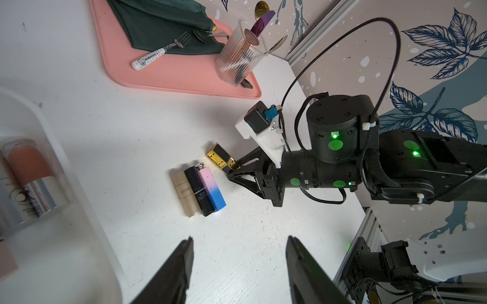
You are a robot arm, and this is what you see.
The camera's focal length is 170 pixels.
Question: How far away along the pointing direction is the white storage box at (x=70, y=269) from the gripper fingertips?
Answer: 3.6 centimeters

Question: Would you say the white storage box is left or right of the gripper?
Answer: left

Question: Report the white storage box's offset above or below the gripper's aim line in the end effector's frame.
Answer: 8.6 centimeters down

